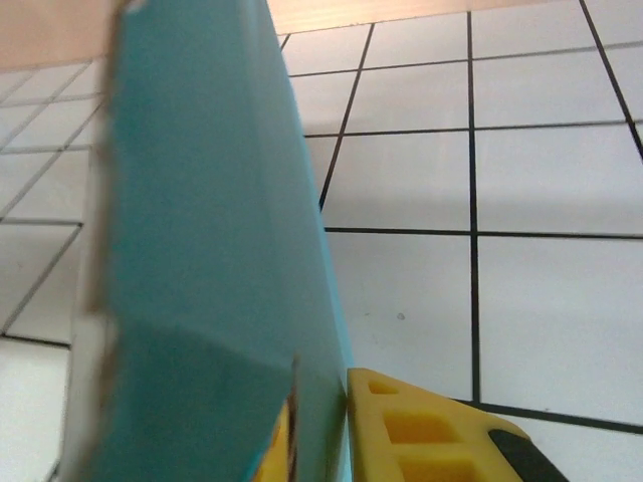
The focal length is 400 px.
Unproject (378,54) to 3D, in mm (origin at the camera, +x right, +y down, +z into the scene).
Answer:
(57, -189, 391)

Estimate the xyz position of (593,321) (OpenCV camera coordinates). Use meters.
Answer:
(0.130, 0.037, 0.188)

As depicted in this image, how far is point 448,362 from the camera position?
19.1cm

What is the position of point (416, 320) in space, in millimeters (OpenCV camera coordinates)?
(50, 40, 208)

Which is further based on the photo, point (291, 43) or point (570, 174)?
point (291, 43)

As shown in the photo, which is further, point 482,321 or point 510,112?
point 510,112

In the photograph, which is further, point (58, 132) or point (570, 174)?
point (58, 132)

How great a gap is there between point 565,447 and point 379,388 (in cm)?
12.9

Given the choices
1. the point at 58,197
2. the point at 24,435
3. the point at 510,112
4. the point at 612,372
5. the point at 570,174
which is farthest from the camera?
the point at 58,197

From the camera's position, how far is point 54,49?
555 millimetres

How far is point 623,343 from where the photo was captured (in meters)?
0.179

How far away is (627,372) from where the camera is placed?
0.562ft

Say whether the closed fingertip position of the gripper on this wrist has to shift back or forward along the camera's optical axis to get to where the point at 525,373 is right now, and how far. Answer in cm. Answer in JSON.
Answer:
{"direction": "forward", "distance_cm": 8.7}

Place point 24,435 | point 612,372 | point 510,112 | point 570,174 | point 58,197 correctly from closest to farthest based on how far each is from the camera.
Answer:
point 612,372 < point 24,435 < point 570,174 < point 510,112 < point 58,197

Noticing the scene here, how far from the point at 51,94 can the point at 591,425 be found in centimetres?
63.8

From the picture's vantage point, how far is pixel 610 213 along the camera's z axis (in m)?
0.222

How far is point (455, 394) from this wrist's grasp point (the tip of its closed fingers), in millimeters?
111

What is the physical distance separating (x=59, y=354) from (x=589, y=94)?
0.404m

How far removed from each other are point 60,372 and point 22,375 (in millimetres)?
27

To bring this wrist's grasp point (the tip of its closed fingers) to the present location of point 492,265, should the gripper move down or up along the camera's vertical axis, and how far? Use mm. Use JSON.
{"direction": "up", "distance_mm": 23}

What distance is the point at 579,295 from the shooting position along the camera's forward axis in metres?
0.197

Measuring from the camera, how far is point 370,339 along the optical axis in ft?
0.678

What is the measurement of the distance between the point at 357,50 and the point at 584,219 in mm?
282

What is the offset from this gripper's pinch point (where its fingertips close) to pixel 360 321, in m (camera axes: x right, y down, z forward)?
(0.019, 0.007, 0.121)

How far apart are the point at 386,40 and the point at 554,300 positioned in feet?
1.047

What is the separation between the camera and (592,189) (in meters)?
0.235

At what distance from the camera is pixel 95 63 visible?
54.5 cm
